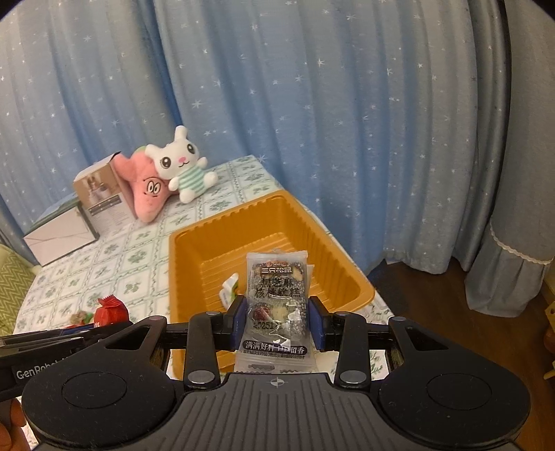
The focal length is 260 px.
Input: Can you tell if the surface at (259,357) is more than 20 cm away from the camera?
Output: no
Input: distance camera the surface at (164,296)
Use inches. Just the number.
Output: 15.7
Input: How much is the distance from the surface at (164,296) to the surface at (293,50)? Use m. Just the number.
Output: 0.768
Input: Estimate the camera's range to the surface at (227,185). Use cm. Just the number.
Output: 67.2
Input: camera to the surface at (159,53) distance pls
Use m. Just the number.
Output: 0.584
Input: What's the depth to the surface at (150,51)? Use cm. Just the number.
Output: 56.3
